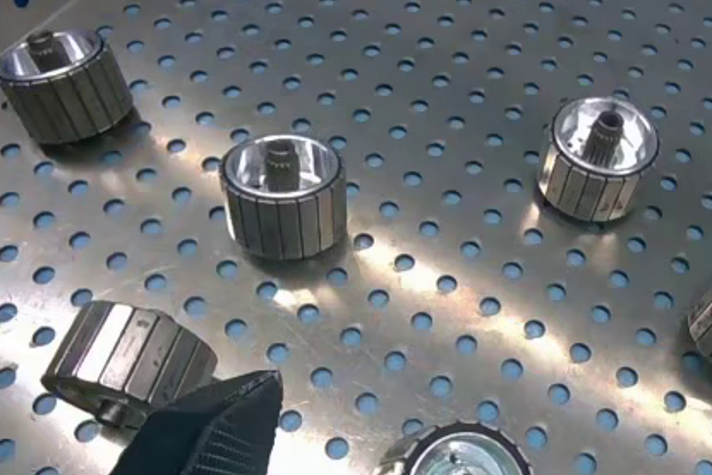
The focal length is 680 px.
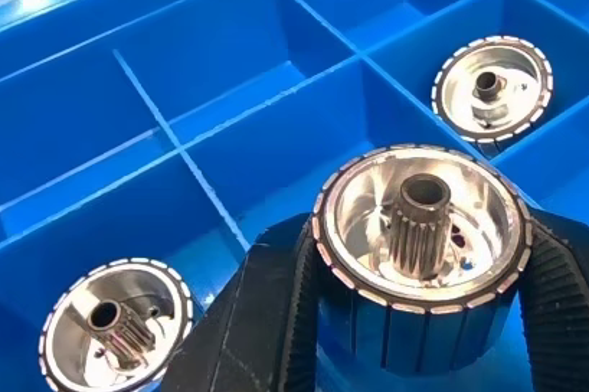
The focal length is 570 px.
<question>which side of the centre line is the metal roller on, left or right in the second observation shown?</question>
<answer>right</answer>
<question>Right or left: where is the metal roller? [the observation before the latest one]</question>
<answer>left</answer>
